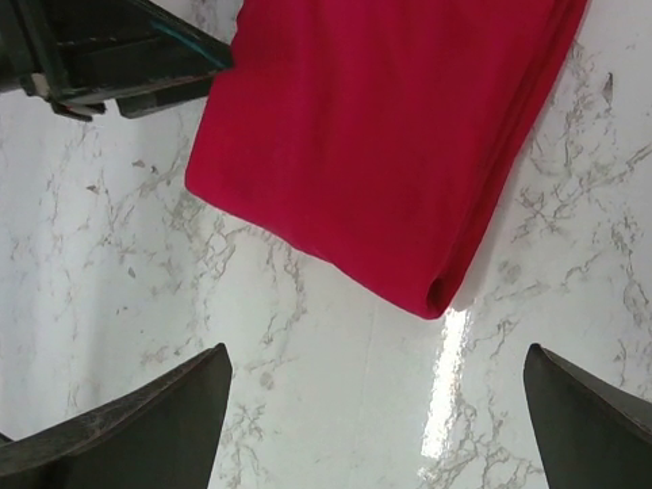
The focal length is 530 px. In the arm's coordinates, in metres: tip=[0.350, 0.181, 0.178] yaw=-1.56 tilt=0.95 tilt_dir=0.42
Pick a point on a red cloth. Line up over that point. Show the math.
Red cloth: at (364, 130)
Going straight down, the gripper lands at: (520, 318)
Offset right in the picture ≈ -0.076 m
Offset up in the picture ≈ 0.104 m
Picture right, in the arm's axes = (cos(yaw), sin(yaw)) = (cos(-1.56), sin(-1.56)) = (0.011, -1.000)
Picture up, in the arm's axes = (-sin(yaw), cos(yaw)) = (1.000, 0.011)
Move = offset right * picture right + offset up * picture up = -0.076 * (0.011, -1.000) + 0.104 * (1.000, 0.011) = (0.103, 0.077) m
Target = tip + move = (0.350, 0.181) + (0.103, 0.077) = (0.453, 0.258) m
Distance to move = sqrt(0.103^2 + 0.077^2) = 0.129 m
Lined up before moving (within 0.02 m)? 0.129 >= 0.02, so no
